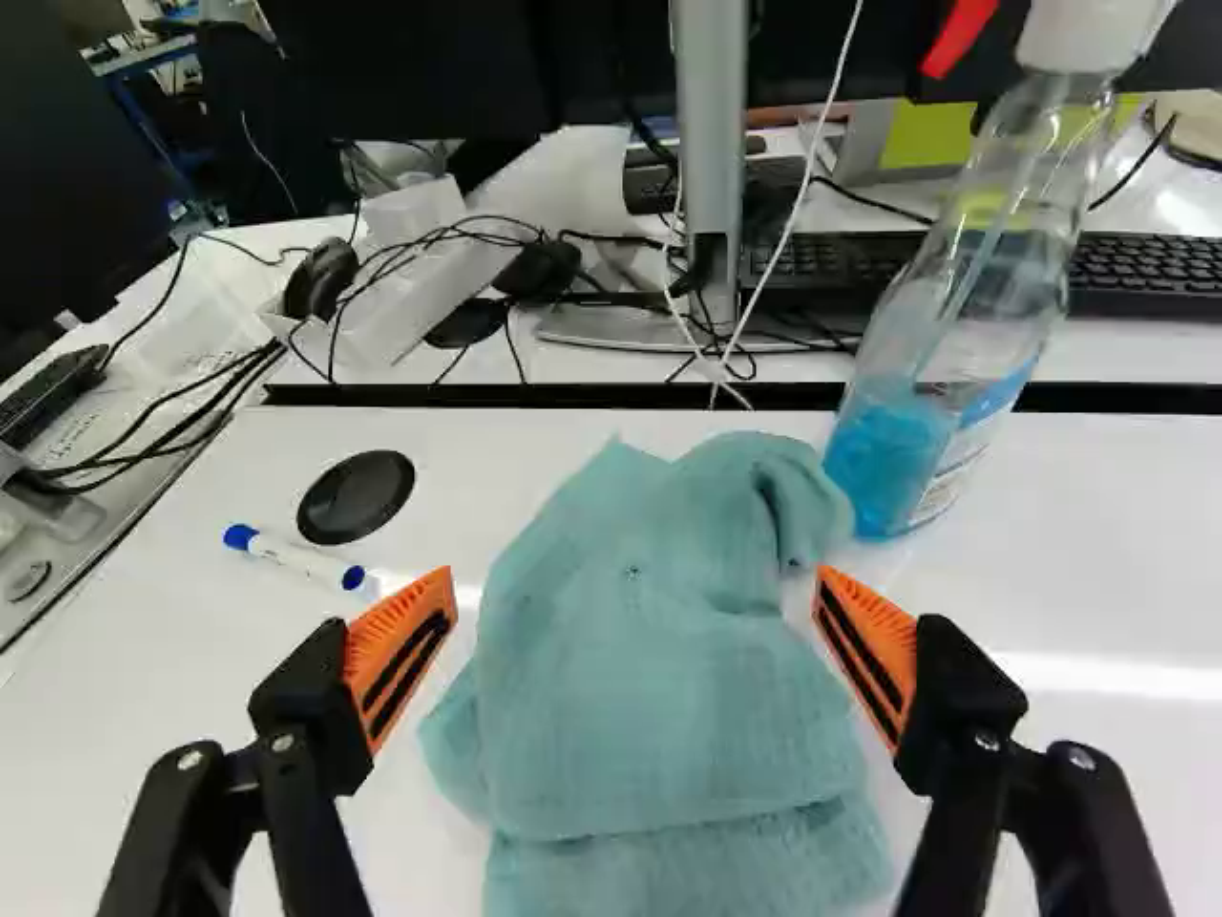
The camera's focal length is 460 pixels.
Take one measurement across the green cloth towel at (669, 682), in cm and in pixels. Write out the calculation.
Real size ~ 18.8 cm
Edge pixels: (438, 705), (826, 667)
Apparent size = sqrt((826 - 438)**2 + (705 - 667)**2) = 390 px
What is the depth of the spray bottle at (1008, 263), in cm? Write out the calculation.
Real size ~ 5.4 cm
Edge pixels: (933, 225), (1066, 293)
Apparent size = sqrt((1066 - 933)**2 + (293 - 225)**2) = 149 px
Depth = focal length * real size / apparent size = 460 * 5.4 / 149 = 16.7 cm
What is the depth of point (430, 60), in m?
0.347
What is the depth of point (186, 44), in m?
2.476
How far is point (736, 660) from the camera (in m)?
0.197
